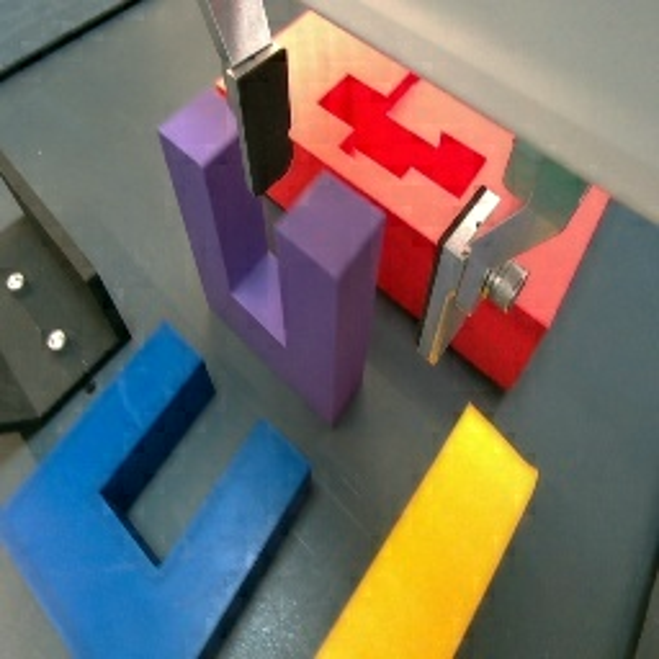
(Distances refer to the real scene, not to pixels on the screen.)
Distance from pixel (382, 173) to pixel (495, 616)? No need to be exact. Roughly 187 mm.
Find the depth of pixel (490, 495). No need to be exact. Roughly 170 mm.
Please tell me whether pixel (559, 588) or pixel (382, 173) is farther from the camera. Pixel (382, 173).
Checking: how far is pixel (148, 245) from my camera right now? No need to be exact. Roughly 278 mm.
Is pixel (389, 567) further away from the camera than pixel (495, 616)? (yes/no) No.
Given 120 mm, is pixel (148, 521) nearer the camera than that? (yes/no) No.
